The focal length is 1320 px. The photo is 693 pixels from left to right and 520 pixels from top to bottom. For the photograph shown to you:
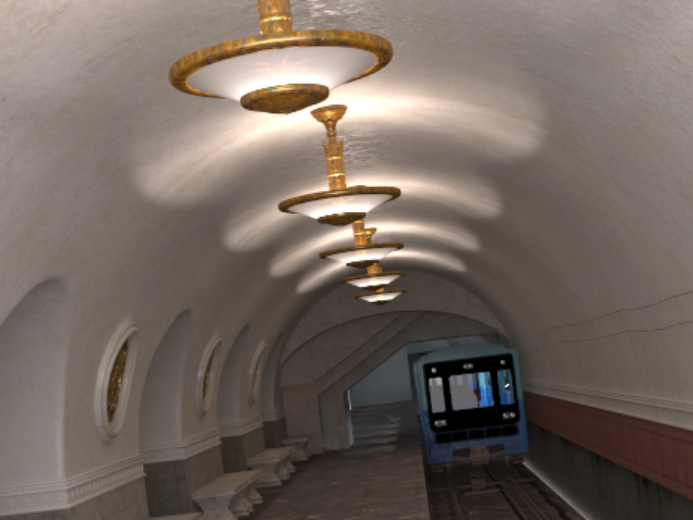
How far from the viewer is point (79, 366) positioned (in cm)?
1182

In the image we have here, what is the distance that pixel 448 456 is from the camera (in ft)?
91.8

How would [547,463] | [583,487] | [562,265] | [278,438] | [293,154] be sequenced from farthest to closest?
1. [278,438]
2. [547,463]
3. [583,487]
4. [562,265]
5. [293,154]

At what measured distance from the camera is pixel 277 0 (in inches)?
235

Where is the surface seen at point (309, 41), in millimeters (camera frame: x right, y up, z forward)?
(-152, 895, 5547)

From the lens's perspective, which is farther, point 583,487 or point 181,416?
point 583,487

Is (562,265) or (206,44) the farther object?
(562,265)

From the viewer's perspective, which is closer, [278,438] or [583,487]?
[583,487]

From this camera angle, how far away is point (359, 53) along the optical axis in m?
5.81

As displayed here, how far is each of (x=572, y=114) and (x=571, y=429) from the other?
12848 millimetres

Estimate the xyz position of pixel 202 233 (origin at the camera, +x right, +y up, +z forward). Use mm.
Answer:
(-1500, 267, 13814)

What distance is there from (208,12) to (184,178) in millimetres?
3834

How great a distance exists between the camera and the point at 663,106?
25.8 ft

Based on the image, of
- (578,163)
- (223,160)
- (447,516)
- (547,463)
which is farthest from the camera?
(547,463)

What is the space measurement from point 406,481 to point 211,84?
623 inches

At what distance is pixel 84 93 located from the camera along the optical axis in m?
7.78

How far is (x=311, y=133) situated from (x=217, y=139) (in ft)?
4.49

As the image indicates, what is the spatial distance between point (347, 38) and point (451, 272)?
21.9 m

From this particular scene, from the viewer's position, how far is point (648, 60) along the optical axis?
729 centimetres

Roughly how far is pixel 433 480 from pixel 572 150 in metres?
22.5

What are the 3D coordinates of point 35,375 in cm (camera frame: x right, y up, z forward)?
(-270, -100, 1137)

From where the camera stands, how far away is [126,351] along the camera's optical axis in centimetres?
1347

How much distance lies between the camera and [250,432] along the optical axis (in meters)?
24.6
